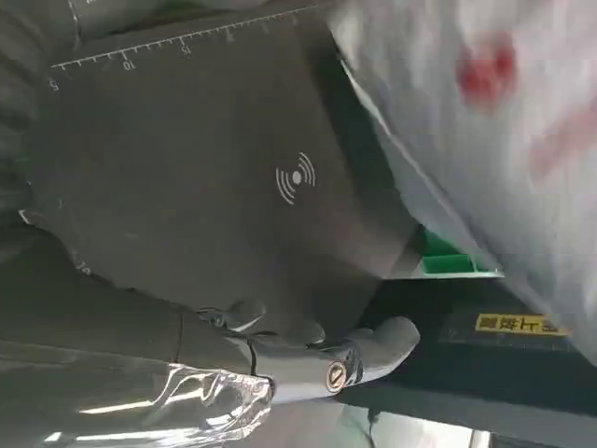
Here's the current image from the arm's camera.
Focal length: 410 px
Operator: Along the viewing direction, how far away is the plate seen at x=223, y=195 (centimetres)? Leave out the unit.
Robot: 30
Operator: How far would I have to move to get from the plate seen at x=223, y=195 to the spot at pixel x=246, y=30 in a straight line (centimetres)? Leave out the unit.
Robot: 15
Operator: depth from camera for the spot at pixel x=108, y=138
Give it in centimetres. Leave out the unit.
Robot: 24
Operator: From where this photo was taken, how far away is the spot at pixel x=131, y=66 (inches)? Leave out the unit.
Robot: 10
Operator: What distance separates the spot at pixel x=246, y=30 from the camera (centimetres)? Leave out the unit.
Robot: 34
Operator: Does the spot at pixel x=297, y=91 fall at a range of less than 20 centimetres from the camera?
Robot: No
